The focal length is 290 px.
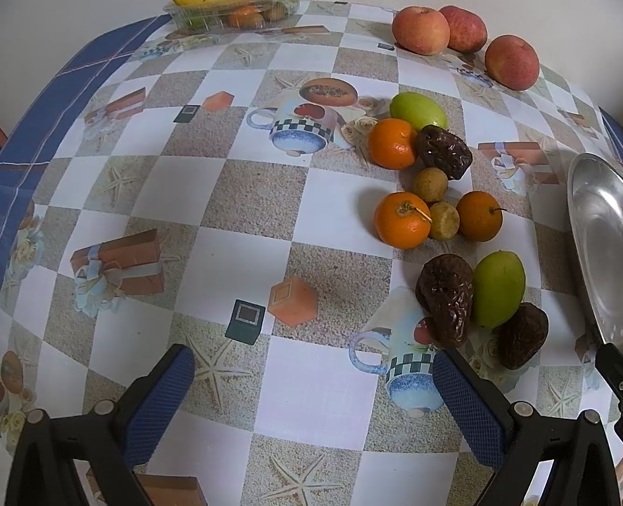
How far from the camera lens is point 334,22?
0.989 ft

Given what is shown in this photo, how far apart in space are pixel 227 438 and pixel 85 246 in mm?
184

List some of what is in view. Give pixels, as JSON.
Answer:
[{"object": "clear tray", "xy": [213, 17]}]

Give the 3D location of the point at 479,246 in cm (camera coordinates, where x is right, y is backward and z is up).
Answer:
(12.2, -18.3, 0.6)

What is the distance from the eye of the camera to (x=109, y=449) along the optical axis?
0.044 m

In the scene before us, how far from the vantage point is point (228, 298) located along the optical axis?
17.0 centimetres

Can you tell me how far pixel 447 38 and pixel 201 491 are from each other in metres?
0.480

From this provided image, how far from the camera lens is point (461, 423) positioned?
0.249 feet

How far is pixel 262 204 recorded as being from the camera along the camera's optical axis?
194 millimetres

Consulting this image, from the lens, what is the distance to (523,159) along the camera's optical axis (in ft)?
0.698

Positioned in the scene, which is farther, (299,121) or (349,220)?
(299,121)

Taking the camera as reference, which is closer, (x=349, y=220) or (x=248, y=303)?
(x=248, y=303)

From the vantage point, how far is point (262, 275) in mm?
175

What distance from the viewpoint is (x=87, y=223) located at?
19.0 centimetres

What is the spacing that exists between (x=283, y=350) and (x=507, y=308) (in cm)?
13.6

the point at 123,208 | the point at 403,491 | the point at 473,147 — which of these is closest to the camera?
the point at 403,491

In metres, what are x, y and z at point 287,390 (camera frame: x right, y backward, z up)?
(-0.014, -0.150, -0.078)

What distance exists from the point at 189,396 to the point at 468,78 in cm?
40.5
